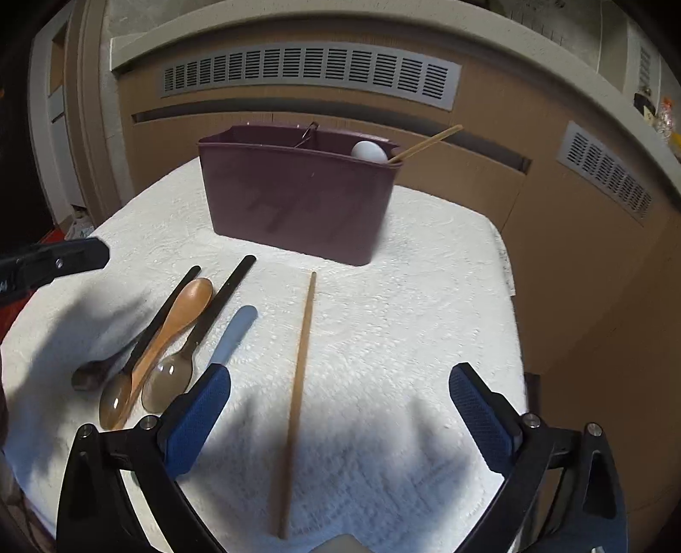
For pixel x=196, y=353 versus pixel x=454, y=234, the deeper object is pixel x=454, y=234.
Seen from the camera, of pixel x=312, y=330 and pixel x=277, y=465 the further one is pixel x=312, y=330.
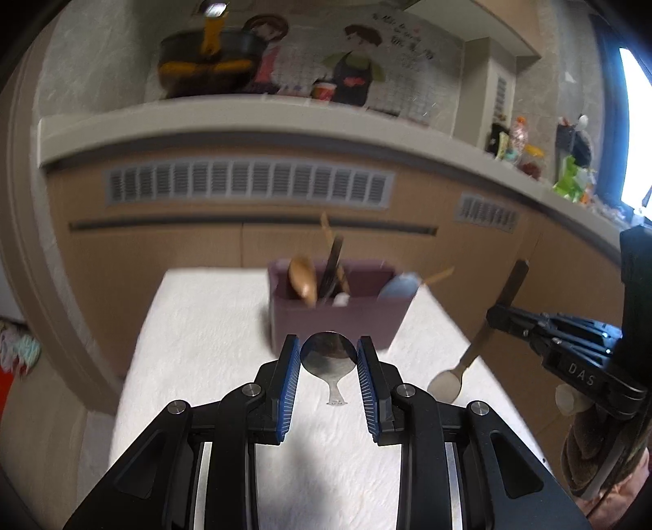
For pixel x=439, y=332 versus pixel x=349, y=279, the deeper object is pixel x=439, y=332.
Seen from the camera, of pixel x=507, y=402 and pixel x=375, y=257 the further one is pixel x=375, y=257.
